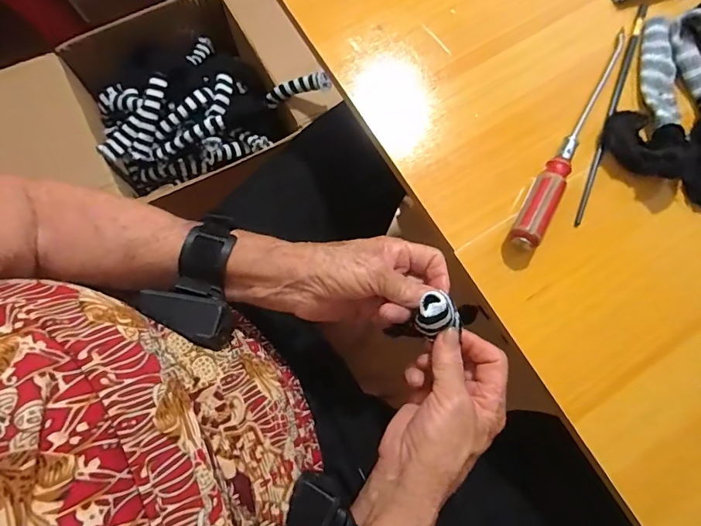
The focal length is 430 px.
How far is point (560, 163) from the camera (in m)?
0.357
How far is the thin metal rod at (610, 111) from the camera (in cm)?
39.0
